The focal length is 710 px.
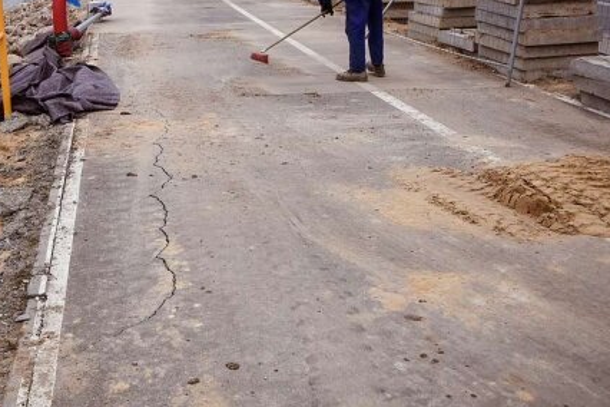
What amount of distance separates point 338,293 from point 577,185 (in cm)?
240

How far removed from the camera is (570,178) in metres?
5.46

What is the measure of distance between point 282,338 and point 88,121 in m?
4.07

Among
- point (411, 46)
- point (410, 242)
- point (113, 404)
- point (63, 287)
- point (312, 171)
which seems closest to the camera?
point (113, 404)

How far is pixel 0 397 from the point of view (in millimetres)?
2921

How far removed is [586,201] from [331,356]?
2.62m

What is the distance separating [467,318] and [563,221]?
1485 millimetres

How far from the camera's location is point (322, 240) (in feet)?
14.5

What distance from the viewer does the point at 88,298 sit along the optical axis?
365 cm

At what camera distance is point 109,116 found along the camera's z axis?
6836mm

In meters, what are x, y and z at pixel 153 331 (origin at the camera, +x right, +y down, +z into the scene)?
(-0.73, 0.61, 3.41)

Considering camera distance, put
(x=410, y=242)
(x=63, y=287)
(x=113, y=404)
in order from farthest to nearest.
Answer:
(x=410, y=242) → (x=63, y=287) → (x=113, y=404)

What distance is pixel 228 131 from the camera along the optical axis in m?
6.46

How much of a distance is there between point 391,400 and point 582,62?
5.54 meters

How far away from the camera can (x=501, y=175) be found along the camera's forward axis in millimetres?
5469

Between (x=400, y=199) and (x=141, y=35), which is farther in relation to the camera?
(x=141, y=35)

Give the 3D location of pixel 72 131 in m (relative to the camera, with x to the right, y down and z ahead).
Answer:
(-2.14, -0.66, 6.32)

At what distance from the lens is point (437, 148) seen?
6143 mm

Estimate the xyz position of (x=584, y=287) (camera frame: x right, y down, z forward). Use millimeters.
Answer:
(1466, 431, 4030)

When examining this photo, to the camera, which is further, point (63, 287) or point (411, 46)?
point (411, 46)

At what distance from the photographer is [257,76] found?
8.70 m

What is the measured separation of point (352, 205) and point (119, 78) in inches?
183

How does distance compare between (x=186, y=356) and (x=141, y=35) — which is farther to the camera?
(x=141, y=35)
